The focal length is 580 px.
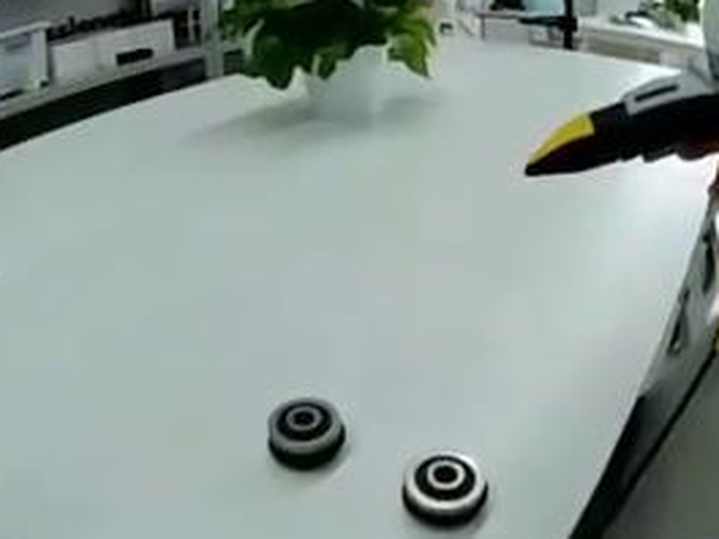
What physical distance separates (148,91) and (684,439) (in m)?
2.98

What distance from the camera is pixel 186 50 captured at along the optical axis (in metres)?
2.50

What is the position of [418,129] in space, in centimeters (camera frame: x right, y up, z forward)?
(9.1, 22.2, 89.2)

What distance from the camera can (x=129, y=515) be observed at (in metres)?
0.28

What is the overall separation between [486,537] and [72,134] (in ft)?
3.71

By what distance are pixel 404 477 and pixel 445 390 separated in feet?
0.30

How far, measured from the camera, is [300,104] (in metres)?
1.08

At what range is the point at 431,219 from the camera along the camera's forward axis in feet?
1.94

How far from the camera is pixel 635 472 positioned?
0.31m

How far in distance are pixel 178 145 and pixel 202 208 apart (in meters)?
0.31

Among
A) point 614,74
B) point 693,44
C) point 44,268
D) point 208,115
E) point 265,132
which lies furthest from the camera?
point 693,44

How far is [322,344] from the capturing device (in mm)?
413

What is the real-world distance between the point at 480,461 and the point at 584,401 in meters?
0.09

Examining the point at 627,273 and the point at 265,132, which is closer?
the point at 627,273

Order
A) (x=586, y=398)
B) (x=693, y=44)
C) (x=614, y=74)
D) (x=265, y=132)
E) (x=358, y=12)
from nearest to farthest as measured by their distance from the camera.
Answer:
(x=586, y=398) < (x=358, y=12) < (x=265, y=132) < (x=614, y=74) < (x=693, y=44)

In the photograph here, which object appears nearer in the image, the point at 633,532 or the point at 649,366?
the point at 633,532

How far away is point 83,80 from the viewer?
216.6cm

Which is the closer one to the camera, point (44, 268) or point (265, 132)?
point (44, 268)

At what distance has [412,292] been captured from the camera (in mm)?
469

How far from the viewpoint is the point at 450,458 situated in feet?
0.94

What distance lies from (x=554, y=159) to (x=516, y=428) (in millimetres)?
160

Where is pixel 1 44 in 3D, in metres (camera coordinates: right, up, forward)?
(-1.473, 0.941, 1.914)

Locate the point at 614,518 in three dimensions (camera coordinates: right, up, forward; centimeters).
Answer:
(14.7, -14.3, 28.8)
